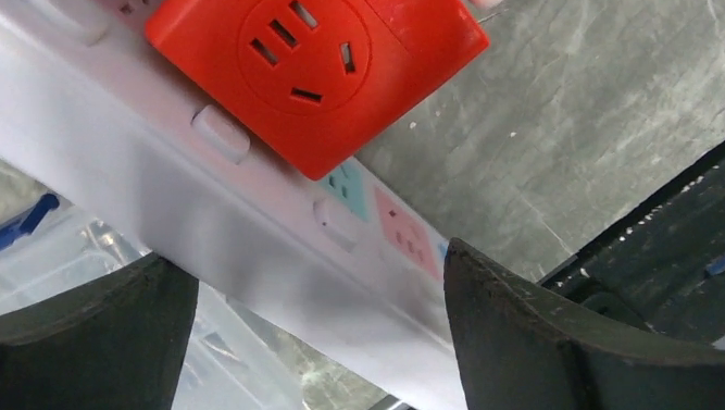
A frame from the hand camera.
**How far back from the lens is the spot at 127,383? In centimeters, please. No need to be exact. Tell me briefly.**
Maybe 10 centimeters.

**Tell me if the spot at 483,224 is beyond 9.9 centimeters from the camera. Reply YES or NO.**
YES

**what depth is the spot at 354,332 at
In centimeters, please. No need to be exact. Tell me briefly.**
That's 14 centimeters.

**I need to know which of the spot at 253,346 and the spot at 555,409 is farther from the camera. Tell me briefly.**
That's the spot at 253,346.

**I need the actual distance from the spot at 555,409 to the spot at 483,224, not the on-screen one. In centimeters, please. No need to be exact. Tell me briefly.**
About 16 centimeters.

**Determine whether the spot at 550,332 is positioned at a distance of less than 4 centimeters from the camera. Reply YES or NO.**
NO

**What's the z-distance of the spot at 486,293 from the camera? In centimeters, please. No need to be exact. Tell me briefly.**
Approximately 11 centimeters.

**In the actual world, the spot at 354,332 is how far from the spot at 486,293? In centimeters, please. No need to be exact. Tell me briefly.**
Somewhere around 5 centimeters.

